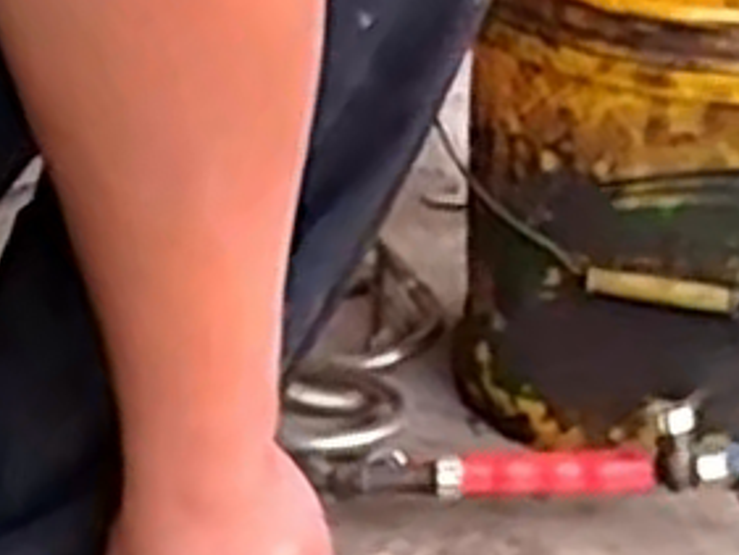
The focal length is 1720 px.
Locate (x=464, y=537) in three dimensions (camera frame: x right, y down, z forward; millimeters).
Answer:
(47, 129, 851)

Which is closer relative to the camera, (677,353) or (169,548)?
(169,548)

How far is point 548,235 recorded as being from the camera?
2.924ft

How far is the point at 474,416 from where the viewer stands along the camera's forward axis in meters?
0.970

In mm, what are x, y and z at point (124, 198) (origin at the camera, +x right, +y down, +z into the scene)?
(-69, -22, 487)

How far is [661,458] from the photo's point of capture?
849 mm

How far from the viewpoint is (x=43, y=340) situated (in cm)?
60.8

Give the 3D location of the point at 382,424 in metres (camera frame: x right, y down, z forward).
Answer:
(0.007, 0.080, 0.935)

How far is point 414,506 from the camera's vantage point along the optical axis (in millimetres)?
858

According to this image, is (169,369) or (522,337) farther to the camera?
(522,337)

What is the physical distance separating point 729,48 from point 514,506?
251 mm

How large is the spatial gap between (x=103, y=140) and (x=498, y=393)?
0.509m

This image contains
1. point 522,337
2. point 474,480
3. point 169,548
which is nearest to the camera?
point 169,548

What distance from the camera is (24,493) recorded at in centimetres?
61.6

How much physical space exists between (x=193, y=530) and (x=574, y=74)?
0.382 metres

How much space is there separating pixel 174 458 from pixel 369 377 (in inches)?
16.68

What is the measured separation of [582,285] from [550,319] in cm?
3.6

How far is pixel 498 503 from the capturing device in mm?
871

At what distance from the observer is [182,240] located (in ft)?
1.613

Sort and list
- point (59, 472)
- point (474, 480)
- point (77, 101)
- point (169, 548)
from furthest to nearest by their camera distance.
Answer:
point (474, 480)
point (59, 472)
point (169, 548)
point (77, 101)

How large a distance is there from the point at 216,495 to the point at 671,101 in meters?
0.384

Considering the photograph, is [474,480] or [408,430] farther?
[408,430]

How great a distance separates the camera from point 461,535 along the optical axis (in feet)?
2.796
